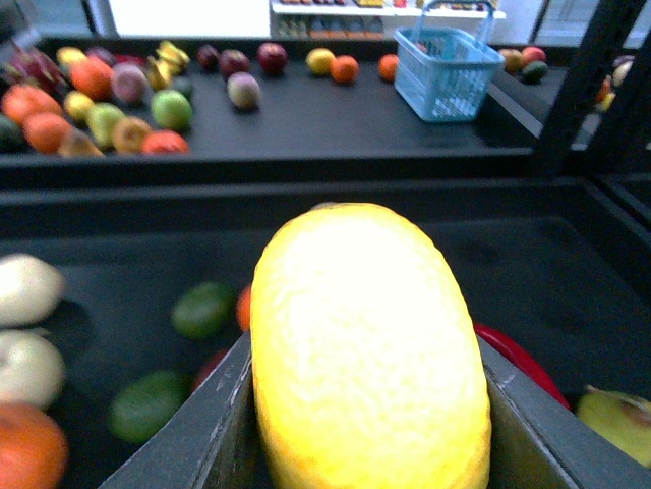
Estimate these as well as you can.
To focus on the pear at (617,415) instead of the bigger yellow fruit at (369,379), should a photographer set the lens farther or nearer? Farther.
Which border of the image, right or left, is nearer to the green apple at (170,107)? Left.
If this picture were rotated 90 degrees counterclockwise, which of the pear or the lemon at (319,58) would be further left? The lemon.
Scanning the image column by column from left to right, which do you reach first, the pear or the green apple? The green apple.
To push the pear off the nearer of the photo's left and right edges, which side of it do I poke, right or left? Left.
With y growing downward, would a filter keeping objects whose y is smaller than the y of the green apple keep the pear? No.
